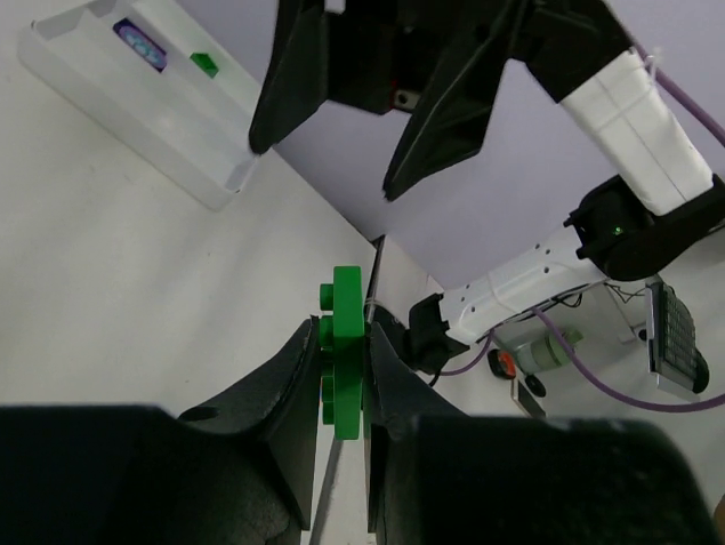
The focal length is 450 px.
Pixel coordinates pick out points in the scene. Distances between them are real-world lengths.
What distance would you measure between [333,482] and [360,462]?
5.2cm

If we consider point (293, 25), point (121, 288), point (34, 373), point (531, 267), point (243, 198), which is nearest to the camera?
point (293, 25)

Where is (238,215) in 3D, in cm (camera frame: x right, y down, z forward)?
(-16.9, -7.7, 60.5)

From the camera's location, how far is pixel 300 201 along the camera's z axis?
733 millimetres

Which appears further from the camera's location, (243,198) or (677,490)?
(243,198)

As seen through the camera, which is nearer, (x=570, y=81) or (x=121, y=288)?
(x=570, y=81)

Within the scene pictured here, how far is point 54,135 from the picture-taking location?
0.456 m

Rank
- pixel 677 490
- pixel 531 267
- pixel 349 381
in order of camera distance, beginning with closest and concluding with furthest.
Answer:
1. pixel 677 490
2. pixel 349 381
3. pixel 531 267

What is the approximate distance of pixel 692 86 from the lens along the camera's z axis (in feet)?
2.079

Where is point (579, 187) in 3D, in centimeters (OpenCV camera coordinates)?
(37.7, -14.7, 77.4)

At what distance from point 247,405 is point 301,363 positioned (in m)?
0.025

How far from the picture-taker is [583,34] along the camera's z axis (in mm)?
271

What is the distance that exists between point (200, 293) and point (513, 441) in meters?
0.505

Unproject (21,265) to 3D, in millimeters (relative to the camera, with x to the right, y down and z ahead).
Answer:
(-291, -6, 375)

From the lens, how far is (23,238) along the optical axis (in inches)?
15.22

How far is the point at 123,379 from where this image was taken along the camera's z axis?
39.4 cm

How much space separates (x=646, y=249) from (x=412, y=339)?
30.0 cm

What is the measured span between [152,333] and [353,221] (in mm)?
499

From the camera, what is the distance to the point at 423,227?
862 mm

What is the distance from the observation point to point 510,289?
1.720 ft

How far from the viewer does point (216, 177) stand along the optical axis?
602mm

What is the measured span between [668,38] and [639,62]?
40.8 centimetres

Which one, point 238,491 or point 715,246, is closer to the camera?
point 238,491
